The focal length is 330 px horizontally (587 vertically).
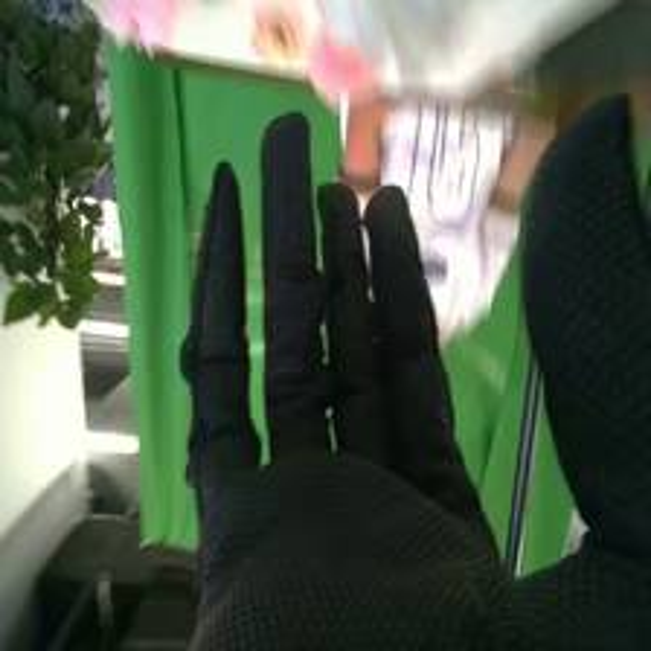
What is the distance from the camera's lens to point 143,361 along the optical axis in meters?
1.360

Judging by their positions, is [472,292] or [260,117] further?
[260,117]

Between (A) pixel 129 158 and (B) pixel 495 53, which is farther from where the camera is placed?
(A) pixel 129 158

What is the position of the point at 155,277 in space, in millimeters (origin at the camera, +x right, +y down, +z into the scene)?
(-703, -104, 1326)

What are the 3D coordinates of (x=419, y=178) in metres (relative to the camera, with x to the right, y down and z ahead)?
(0.213, -0.190, 0.767)

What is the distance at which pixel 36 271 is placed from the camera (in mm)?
2081

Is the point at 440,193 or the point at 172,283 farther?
the point at 172,283

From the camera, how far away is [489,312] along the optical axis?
134.9 centimetres

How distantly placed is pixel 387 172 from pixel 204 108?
0.829 metres

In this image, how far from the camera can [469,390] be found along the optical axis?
1.395 meters

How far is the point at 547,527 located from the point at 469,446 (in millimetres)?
399

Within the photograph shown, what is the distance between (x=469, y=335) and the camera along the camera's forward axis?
53.86 inches

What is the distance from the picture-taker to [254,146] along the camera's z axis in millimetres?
1278

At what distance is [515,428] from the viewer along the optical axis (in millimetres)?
1390

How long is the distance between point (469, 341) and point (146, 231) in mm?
1323

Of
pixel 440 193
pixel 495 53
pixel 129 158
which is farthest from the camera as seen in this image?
pixel 129 158

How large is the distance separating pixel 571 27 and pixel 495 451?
1400mm

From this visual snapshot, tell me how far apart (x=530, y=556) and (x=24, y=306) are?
295.8cm

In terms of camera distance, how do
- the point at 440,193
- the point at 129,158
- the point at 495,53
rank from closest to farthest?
the point at 495,53 → the point at 440,193 → the point at 129,158

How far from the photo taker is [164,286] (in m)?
1.353

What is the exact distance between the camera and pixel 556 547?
1416mm

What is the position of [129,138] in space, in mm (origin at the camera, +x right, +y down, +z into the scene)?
(-726, -379, 1186)

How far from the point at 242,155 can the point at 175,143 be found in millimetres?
256
